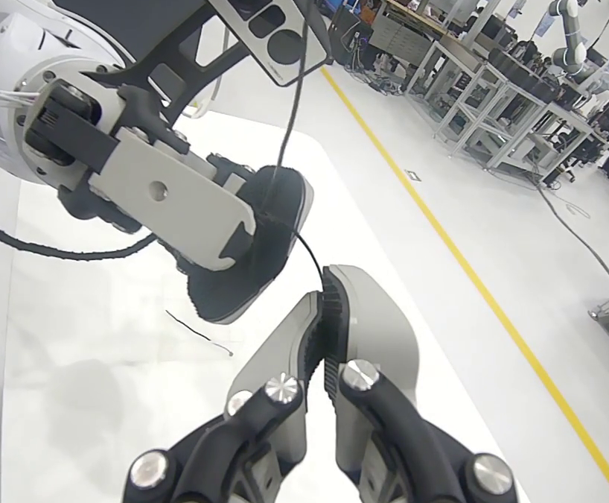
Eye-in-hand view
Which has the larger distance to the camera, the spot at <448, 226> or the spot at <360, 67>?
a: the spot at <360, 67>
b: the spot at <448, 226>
a
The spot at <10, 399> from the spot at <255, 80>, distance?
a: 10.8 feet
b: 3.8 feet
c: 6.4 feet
a
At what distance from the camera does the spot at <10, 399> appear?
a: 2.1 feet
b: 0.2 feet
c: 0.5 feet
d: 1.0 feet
d
